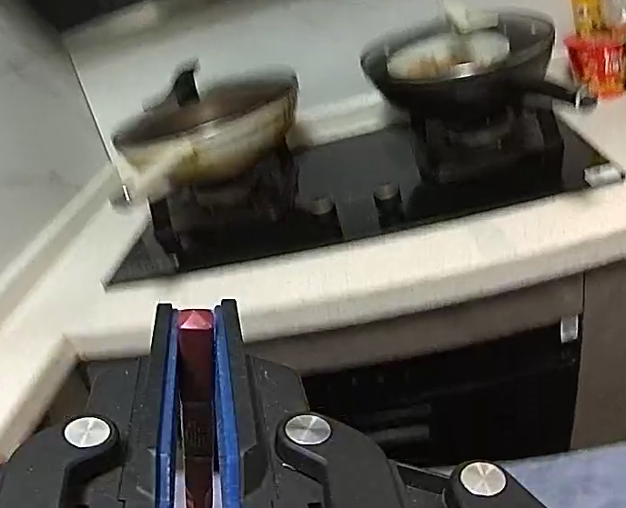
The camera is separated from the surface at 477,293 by 64.3 centimetres.
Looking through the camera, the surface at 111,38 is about 107.3 centimetres away.
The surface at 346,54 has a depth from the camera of 108.3 centimetres.
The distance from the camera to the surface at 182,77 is 83.6 centimetres.
